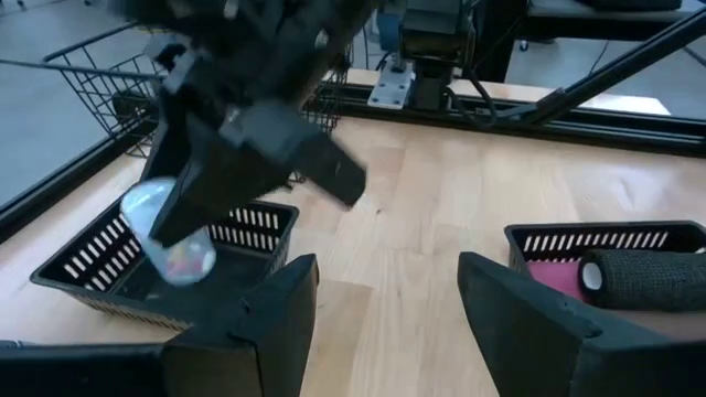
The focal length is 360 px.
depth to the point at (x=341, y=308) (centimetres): 28.3
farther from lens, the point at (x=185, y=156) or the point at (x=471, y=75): point at (x=471, y=75)
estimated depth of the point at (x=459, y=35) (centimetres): 41.1
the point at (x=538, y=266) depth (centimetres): 27.1
